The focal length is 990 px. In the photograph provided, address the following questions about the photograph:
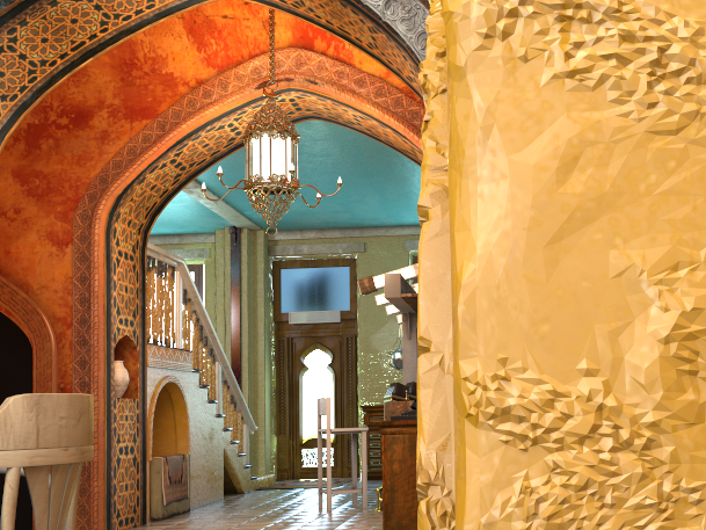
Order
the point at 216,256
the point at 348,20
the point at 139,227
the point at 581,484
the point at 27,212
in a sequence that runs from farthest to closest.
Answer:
the point at 216,256
the point at 139,227
the point at 27,212
the point at 348,20
the point at 581,484

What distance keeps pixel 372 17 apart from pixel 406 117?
3147mm

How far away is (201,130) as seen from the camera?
413 inches

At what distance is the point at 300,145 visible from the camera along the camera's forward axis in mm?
12596

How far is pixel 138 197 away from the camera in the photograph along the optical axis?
35.4 feet

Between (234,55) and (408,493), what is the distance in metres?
5.42

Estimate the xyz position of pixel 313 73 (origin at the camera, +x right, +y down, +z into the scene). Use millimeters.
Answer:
(-391, -1850, 10074)

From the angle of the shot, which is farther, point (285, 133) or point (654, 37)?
point (285, 133)

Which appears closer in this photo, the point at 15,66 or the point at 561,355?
the point at 561,355

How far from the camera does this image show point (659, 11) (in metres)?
0.61

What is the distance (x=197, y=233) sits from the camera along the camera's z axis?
1829 cm

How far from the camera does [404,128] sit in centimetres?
988

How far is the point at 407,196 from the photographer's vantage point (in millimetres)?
15412

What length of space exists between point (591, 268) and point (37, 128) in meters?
10.6

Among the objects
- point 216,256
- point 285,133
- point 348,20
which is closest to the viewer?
point 348,20

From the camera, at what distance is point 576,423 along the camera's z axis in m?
0.58

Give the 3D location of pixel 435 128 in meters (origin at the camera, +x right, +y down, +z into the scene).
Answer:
(0.06, -0.11, 0.78)

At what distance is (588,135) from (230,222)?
1662 cm

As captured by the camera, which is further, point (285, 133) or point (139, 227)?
point (139, 227)

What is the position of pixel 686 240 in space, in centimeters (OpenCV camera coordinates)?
(20, -2, 59)

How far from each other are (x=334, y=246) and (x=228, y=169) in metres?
4.39

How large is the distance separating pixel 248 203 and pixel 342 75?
606 centimetres

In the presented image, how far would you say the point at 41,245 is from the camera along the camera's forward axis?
10.4 meters
